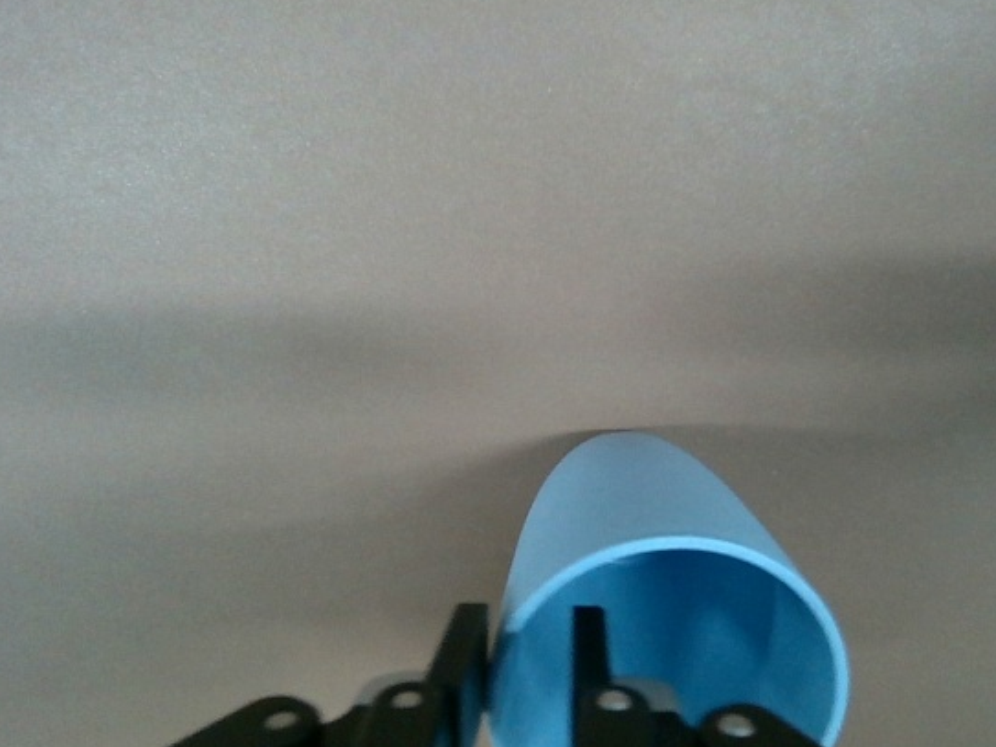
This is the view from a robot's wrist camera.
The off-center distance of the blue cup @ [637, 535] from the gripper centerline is 0.023 m right.
